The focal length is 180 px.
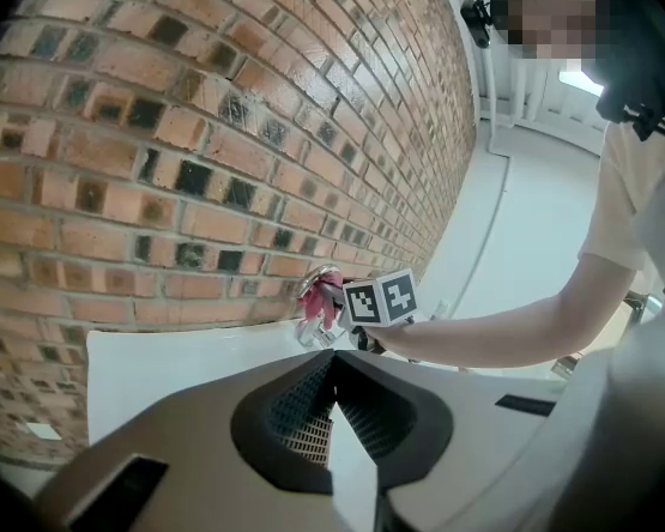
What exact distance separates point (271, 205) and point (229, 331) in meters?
0.30

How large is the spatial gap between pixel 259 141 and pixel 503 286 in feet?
5.91

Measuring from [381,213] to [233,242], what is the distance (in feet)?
1.59

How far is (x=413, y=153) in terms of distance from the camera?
57.6cm

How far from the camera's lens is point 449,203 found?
4.052ft

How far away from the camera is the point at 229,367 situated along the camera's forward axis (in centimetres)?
32.9

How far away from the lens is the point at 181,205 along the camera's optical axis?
22.0 centimetres

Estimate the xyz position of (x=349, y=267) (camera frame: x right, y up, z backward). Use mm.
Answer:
(58, -6, -618)

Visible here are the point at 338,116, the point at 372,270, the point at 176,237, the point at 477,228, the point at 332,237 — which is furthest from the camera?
the point at 477,228

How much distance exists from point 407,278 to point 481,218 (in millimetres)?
1619

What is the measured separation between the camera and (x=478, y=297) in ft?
4.10

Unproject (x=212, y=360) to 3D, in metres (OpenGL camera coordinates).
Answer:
(-0.249, -0.197, -0.316)

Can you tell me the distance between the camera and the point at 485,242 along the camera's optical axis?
1.23m

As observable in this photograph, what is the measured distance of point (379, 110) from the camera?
0.37m

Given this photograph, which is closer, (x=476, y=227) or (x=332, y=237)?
(x=332, y=237)

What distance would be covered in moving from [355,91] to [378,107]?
0.09 meters

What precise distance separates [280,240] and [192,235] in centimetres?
17.4

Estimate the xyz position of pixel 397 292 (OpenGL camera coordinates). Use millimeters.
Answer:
(86, -36, -230)

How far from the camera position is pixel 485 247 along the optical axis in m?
1.23

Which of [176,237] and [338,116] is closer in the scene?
[176,237]

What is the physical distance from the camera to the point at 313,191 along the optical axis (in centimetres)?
37.4

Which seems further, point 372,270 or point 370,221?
point 372,270

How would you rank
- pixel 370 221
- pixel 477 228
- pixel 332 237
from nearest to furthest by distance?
pixel 332 237 < pixel 370 221 < pixel 477 228
